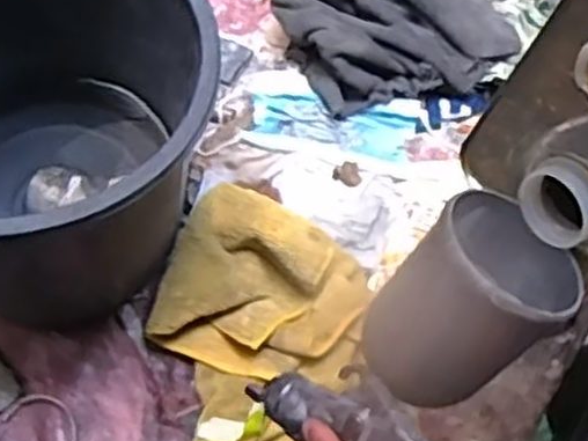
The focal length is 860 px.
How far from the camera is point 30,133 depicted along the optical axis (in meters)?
0.763

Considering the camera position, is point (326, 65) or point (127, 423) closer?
point (127, 423)

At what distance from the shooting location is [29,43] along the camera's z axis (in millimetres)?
723

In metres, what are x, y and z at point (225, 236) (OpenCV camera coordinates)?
(-0.056, 0.013, 0.699)

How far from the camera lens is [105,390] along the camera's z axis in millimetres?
712

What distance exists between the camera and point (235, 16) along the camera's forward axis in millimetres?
852

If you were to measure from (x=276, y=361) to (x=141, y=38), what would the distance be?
0.916 feet

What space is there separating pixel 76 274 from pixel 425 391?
1.034 feet

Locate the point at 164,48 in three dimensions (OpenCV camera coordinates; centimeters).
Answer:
(-10.0, -13.4, 67.2)

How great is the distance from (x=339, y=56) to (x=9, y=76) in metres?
0.284

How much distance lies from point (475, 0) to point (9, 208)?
1.538 ft

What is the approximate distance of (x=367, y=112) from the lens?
79.4 centimetres

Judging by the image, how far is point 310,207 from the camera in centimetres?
74.6

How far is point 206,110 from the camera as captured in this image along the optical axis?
56.1 cm

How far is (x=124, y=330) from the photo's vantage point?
729 millimetres

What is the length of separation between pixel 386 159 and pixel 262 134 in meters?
0.116

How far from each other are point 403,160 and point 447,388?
0.365 metres

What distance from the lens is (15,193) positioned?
2.480 ft

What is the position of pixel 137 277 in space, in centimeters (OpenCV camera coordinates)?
(-12.8, 4.6, 70.3)
